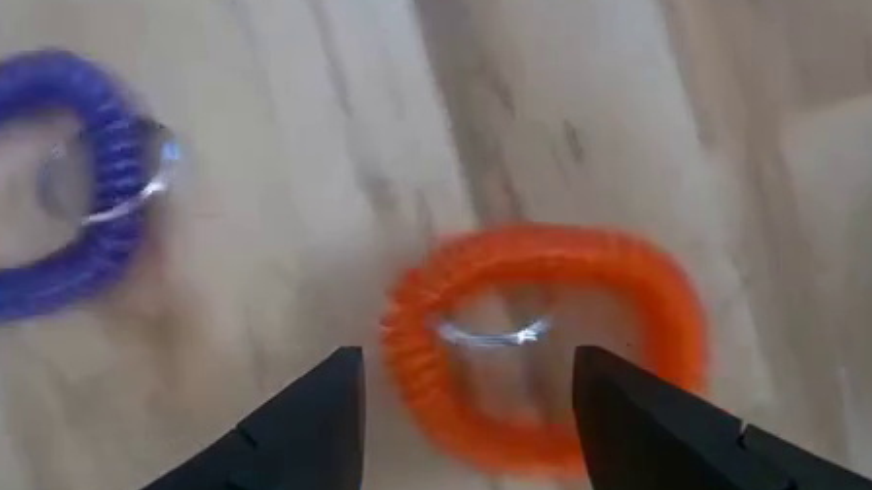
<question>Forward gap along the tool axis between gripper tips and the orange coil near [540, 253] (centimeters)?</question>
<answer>0.8</answer>
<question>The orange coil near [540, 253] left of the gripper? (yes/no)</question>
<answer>No.</answer>
